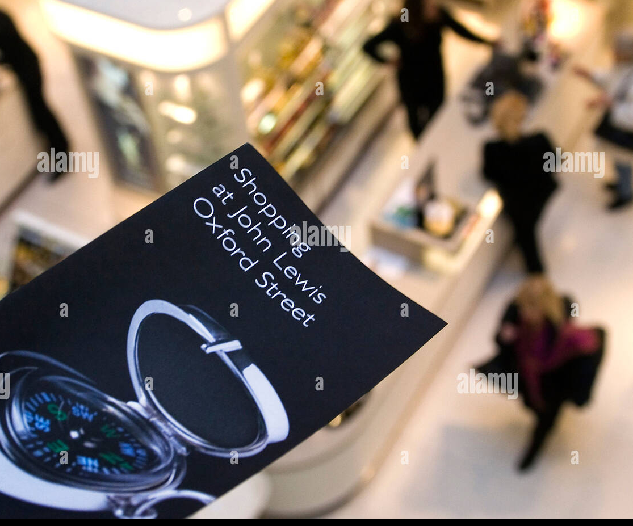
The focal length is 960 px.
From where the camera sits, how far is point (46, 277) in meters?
2.06

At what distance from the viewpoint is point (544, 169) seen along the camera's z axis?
18.5 ft

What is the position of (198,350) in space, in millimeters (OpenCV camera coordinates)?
(-259, 193, 2116)

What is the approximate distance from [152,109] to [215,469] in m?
4.08

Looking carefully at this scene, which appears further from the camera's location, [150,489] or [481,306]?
[481,306]

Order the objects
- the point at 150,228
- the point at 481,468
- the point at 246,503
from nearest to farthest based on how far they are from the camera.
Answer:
the point at 150,228, the point at 246,503, the point at 481,468

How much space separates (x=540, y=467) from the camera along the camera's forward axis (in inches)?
215

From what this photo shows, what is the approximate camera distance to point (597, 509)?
523 cm

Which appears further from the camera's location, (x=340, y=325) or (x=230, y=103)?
(x=230, y=103)

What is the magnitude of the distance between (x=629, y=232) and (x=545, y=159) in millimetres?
1111

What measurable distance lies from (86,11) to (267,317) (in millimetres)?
3679

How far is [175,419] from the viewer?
2.13 m

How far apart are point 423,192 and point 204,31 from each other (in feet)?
5.08

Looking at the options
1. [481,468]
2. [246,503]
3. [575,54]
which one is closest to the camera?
[246,503]

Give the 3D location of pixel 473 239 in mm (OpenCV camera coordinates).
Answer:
(951, -145, 5844)

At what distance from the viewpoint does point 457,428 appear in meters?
5.65

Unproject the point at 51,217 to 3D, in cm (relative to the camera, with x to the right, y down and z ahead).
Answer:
(-190, -33, 693)

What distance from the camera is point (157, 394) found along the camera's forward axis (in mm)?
2113

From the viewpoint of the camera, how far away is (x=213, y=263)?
213cm

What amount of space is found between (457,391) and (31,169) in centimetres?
356

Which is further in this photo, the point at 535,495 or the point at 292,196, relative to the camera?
the point at 535,495

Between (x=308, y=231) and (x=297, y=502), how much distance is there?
337cm

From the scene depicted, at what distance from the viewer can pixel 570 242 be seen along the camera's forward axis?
6.38 metres
